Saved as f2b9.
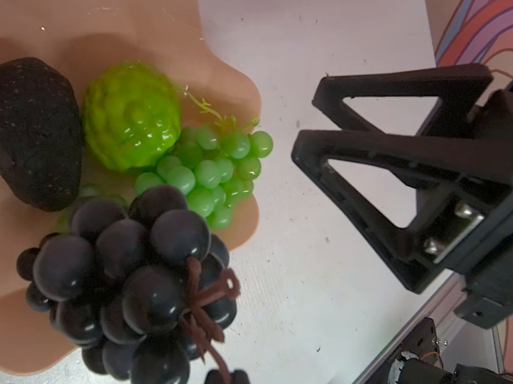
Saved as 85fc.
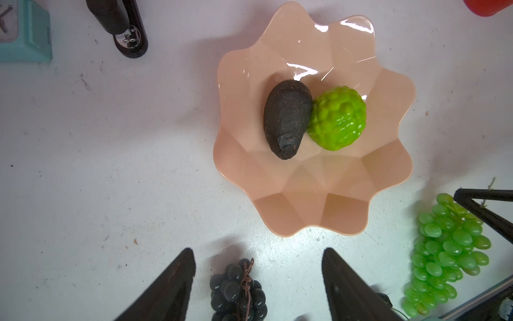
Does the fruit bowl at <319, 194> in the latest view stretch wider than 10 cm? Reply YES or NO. YES
